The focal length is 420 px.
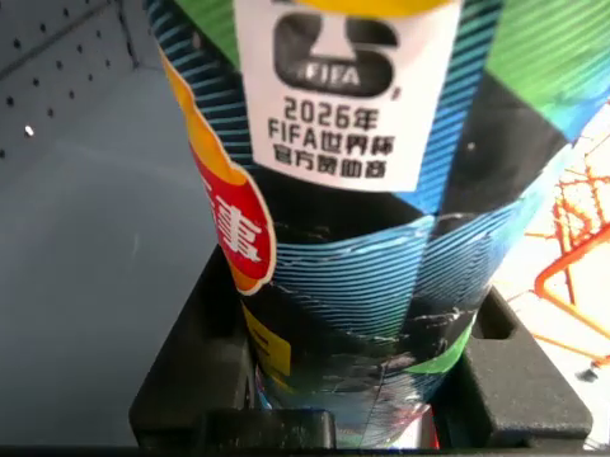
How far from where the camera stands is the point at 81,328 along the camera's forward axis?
8.52 inches

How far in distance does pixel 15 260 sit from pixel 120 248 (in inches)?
2.29

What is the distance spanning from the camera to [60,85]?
32.3 centimetres

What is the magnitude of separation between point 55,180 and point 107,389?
159 mm

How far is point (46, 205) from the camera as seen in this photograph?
0.883 ft

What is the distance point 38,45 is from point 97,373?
0.239 metres

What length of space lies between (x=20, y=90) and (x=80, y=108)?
0.176 ft

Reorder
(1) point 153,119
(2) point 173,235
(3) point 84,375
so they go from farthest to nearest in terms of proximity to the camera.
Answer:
(1) point 153,119 > (2) point 173,235 > (3) point 84,375

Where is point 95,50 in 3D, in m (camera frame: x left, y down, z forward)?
(0.176, -0.151, 0.352)

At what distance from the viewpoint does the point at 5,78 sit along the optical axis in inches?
10.84

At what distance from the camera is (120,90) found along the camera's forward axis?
362mm

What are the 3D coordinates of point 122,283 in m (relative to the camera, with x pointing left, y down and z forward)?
(0.103, 0.031, 0.235)

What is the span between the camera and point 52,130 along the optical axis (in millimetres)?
318

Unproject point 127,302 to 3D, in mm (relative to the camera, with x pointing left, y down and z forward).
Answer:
(97, 41, 228)

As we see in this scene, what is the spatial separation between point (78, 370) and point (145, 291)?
2.02 inches

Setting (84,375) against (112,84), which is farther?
(112,84)

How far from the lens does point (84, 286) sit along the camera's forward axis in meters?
0.232

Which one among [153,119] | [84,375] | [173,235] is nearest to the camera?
[84,375]

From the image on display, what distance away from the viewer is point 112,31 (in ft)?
1.205

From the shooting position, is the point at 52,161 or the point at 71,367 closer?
the point at 71,367

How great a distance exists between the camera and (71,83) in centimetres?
33.4

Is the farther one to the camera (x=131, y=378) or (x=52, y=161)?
(x=52, y=161)

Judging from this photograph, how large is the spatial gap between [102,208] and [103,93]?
14.0 cm
